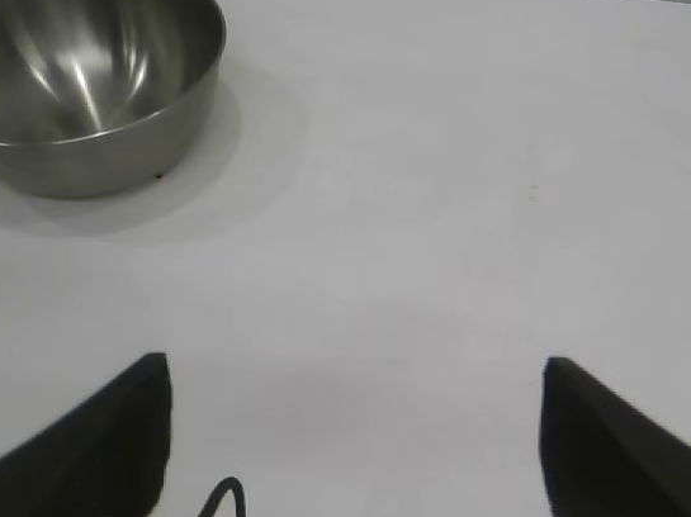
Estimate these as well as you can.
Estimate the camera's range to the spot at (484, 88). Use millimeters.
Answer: 502 mm.
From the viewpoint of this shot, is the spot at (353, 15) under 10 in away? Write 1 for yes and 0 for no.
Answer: 0
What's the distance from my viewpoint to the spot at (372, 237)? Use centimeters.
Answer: 40.2 cm.
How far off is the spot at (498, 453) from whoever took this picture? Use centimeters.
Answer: 32.1 cm.
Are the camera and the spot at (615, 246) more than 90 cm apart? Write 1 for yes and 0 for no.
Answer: 0
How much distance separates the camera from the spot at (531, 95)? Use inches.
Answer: 19.6 in.
